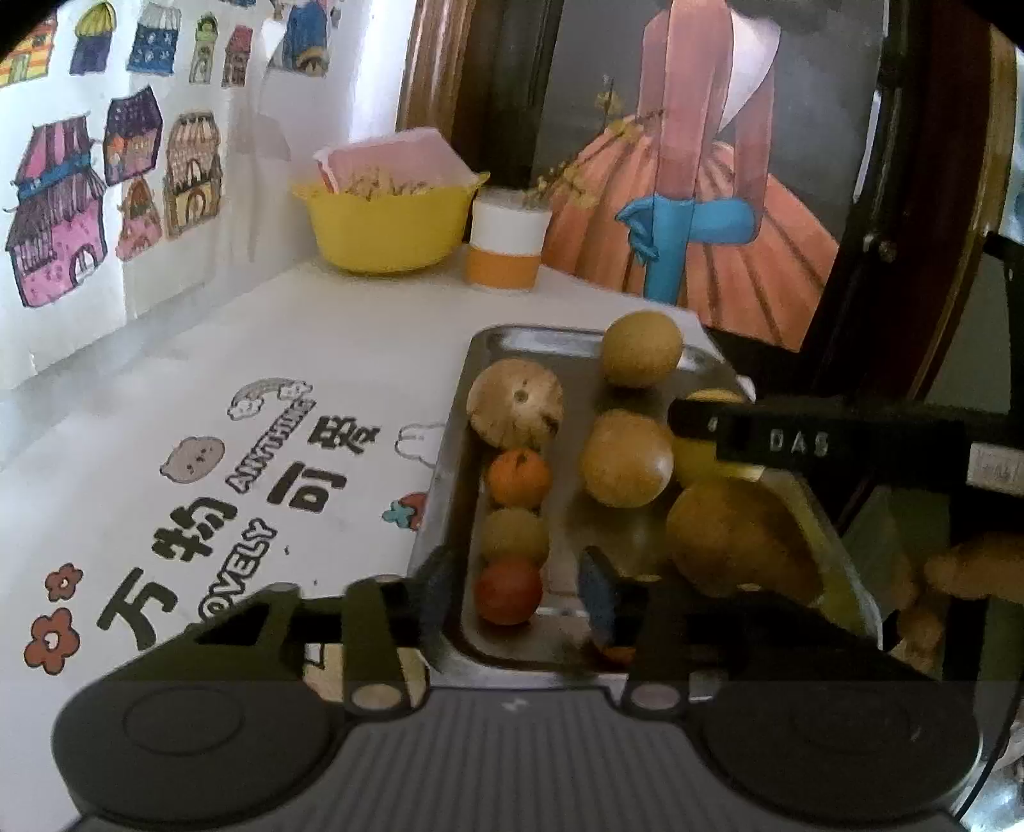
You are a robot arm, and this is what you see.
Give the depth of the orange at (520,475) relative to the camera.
around 8.4 in

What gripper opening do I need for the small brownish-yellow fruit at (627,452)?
around 1.7 in

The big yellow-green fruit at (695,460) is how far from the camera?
around 8.5 in

